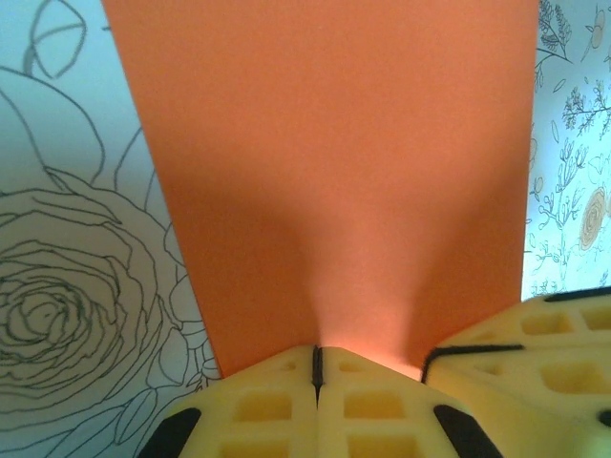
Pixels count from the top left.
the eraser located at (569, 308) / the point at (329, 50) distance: not in frame
